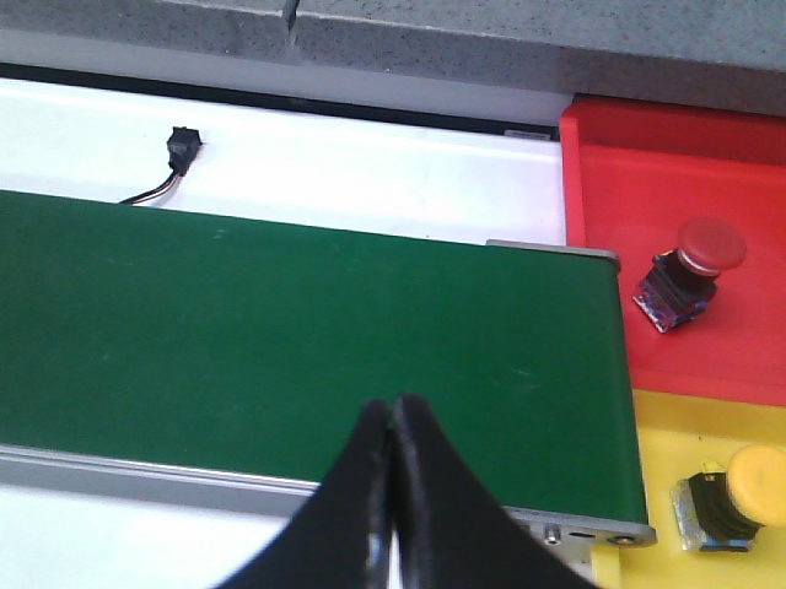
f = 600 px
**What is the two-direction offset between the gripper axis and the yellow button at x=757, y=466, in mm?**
166 millimetres right, 106 millimetres down.

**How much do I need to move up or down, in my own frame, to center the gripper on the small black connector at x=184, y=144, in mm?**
7 millimetres up.

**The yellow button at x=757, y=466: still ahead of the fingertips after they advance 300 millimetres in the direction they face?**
No.

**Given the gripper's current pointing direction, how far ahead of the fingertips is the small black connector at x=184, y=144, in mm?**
About 372 millimetres.

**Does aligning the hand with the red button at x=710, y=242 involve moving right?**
Yes.

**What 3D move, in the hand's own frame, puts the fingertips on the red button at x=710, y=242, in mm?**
180 millimetres right, 28 millimetres down, 227 millimetres forward.

